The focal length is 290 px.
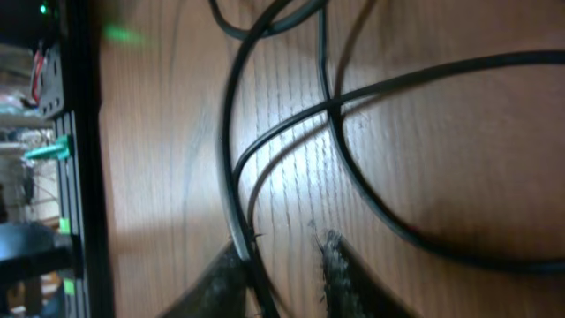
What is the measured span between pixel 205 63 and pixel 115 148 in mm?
145

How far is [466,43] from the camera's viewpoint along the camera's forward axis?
0.114 metres

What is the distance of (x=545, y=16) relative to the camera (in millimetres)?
101

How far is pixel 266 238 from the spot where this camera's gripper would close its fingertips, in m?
0.081

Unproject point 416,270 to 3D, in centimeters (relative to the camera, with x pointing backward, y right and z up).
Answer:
(-12.6, 6.1, -5.0)

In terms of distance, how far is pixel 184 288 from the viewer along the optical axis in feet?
0.727

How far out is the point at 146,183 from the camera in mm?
248

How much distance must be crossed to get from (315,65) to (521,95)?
0.292 ft

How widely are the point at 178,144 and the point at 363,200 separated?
14.7 centimetres

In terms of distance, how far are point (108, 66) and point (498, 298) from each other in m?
0.342

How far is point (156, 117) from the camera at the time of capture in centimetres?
23.7

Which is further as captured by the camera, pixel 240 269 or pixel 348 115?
pixel 348 115

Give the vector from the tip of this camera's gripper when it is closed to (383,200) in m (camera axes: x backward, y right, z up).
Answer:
(-0.039, 0.049, 0.015)

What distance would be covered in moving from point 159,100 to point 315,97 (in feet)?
0.472

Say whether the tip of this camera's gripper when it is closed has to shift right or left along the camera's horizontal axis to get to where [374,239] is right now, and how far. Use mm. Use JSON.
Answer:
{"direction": "right", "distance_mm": 46}

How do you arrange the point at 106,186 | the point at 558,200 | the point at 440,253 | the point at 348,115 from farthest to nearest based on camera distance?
the point at 106,186 → the point at 348,115 → the point at 440,253 → the point at 558,200

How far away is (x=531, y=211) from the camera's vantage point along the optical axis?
104 millimetres

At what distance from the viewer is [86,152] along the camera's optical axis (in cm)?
29.4

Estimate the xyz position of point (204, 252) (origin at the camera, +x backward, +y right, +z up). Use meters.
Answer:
(-0.206, -0.055, -0.068)

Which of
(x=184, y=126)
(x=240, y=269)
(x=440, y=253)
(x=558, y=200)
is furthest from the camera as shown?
(x=184, y=126)

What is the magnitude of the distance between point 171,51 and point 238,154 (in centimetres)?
10.8

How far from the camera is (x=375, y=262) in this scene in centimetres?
13.7

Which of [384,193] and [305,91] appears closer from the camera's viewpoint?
[384,193]

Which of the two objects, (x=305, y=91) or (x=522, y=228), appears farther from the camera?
(x=305, y=91)

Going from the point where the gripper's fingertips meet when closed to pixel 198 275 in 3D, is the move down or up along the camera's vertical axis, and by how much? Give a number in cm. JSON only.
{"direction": "down", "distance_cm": 5.2}

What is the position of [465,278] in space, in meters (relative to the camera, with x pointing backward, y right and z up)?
(-0.116, 0.076, -0.049)

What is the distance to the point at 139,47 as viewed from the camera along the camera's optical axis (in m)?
0.252
